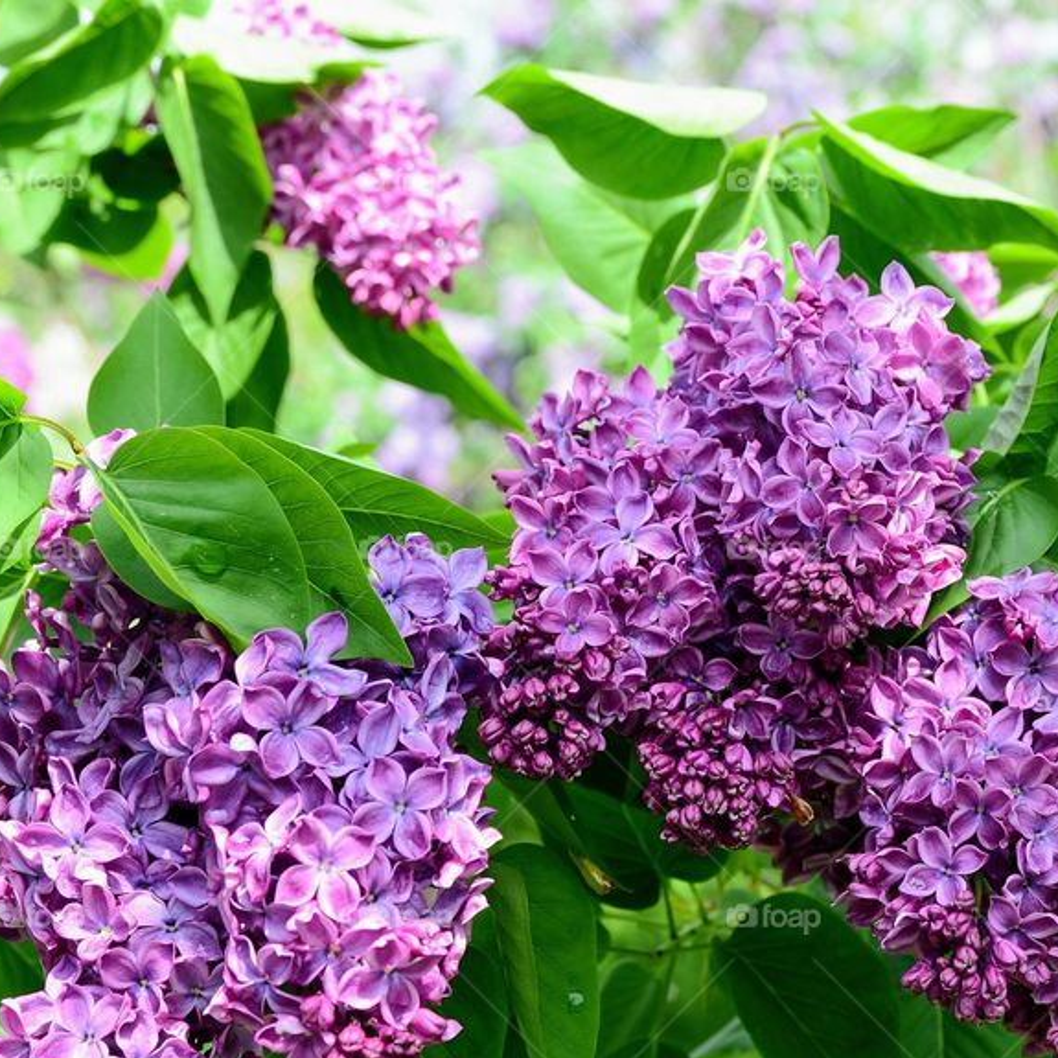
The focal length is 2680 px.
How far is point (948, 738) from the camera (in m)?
0.523
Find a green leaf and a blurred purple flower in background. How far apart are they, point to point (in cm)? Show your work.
Green leaf: pixel (551, 985), depth ~ 53.1 cm
Blurred purple flower in background: pixel (372, 195), depth ~ 68.4 cm
Difference across the image ~ 19.2 cm
Depth difference = 68.4 - 53.1 = 15.3 cm
Distance = sqrt(difference across the image**2 + depth difference**2) = sqrt(19.2**2 + 15.3**2) = 24.6 cm
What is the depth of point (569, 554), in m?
0.529
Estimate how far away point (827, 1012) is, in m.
0.584
